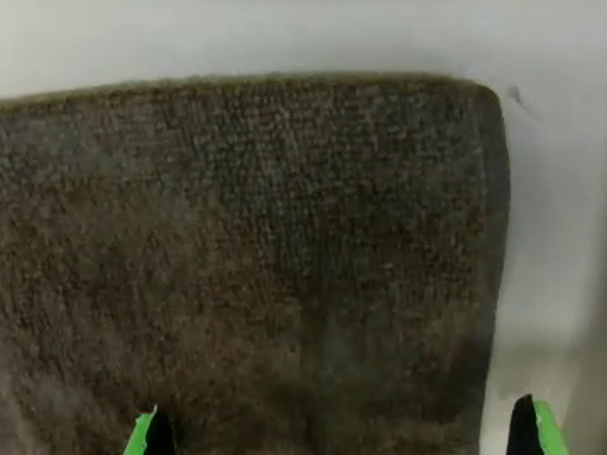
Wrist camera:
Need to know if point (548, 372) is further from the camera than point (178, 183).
Yep
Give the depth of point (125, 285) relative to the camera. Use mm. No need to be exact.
Around 135 mm
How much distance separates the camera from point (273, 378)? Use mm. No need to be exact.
Around 143 mm
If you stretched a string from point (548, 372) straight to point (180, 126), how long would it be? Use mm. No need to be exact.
Around 109 mm
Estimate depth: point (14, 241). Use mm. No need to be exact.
Around 131 mm
